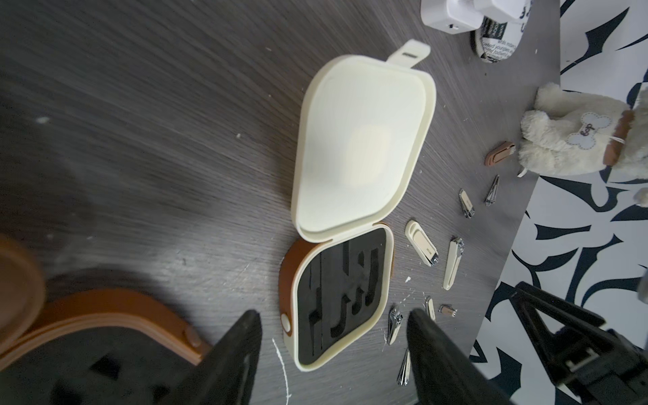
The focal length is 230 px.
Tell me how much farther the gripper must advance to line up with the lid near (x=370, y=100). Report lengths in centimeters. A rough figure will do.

7 centimeters

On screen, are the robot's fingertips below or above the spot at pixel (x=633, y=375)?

Above

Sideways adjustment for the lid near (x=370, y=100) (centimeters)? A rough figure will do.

Right by 2 centimeters

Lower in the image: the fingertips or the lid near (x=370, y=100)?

The fingertips

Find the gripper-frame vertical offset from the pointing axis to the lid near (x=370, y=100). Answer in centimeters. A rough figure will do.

Up by 8 centimeters

